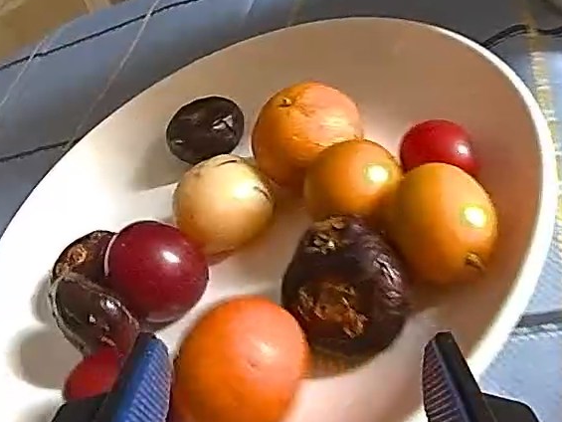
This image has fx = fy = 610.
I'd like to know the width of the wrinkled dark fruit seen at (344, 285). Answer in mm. Maybe 42 millimeters.
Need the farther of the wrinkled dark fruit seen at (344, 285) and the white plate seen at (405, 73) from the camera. That would be the white plate.
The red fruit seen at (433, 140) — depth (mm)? Its depth is about 219 millimeters.
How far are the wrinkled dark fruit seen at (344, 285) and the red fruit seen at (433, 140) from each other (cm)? It comes to 6.7 centimeters.
